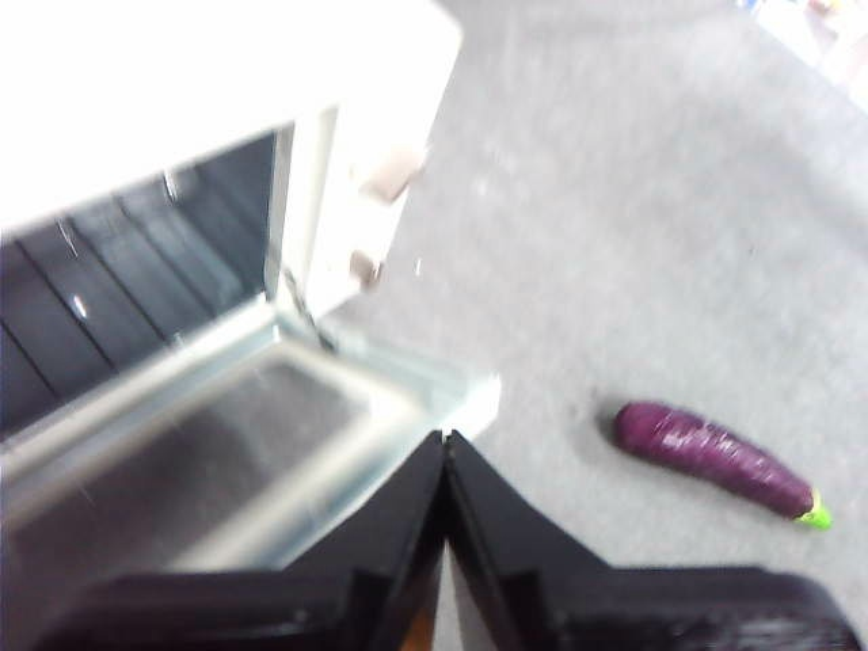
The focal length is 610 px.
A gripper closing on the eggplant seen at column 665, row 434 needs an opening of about 3.6cm.
